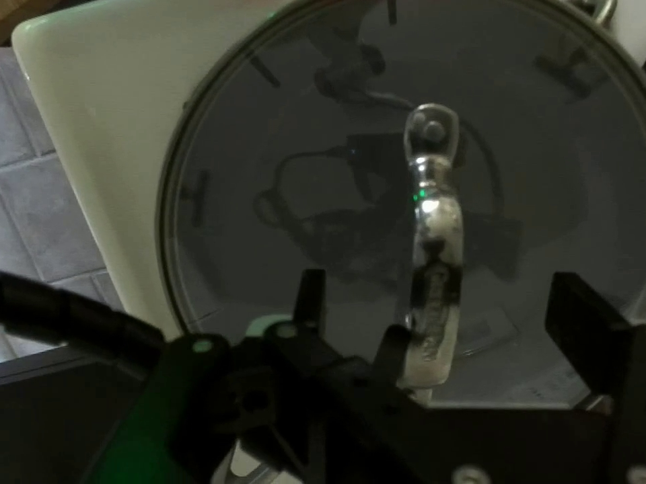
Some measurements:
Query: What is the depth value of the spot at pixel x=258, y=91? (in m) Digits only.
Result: 0.196
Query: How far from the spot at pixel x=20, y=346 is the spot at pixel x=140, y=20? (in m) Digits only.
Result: 1.446
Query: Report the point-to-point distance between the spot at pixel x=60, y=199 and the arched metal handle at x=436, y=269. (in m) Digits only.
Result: 1.295
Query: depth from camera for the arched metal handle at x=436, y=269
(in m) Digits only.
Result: 0.147
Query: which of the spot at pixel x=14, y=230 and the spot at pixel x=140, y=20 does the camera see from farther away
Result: spot at pixel x=14, y=230
